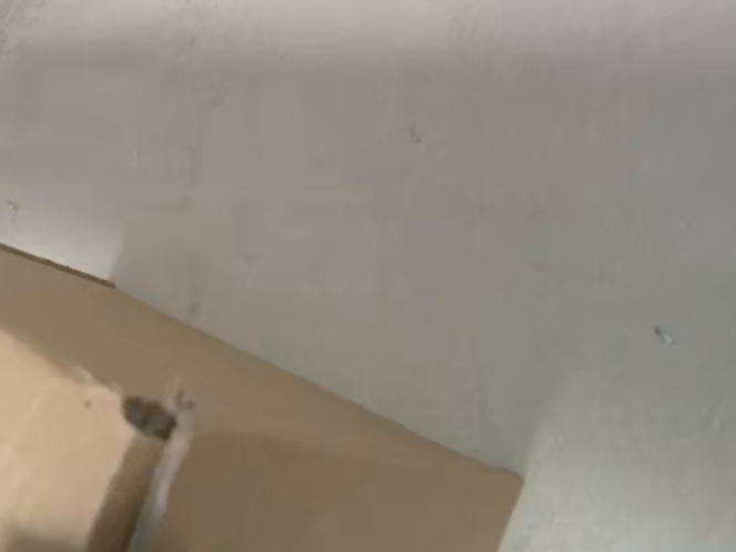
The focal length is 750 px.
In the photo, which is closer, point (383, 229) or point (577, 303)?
point (577, 303)

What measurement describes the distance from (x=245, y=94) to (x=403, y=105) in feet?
0.194

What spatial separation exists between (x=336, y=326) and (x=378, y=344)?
0.56 inches

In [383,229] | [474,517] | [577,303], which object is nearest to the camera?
[474,517]

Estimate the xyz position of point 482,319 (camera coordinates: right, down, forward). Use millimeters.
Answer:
(27, 10, 236)

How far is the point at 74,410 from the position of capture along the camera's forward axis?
3.56 inches

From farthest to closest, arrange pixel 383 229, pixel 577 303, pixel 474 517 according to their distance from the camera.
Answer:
1. pixel 383 229
2. pixel 577 303
3. pixel 474 517

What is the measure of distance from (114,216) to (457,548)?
0.169 meters

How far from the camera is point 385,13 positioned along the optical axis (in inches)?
10.35

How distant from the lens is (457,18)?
0.254 metres

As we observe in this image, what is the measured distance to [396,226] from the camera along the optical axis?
0.249 meters

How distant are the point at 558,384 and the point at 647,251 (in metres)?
0.037

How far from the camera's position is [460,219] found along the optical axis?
0.243m

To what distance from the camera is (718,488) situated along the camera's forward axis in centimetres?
21.2

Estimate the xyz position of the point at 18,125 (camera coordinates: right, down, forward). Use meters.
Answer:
(-0.161, -0.066, 0.327)

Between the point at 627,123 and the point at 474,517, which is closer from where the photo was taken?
the point at 474,517

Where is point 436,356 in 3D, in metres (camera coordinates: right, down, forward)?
(0.015, 0.020, 0.238)

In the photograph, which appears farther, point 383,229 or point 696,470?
point 383,229

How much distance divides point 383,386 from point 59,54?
0.674ft

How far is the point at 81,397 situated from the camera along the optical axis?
0.091 m

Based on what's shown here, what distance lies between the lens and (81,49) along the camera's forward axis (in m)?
0.319

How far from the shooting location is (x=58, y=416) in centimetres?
9.1
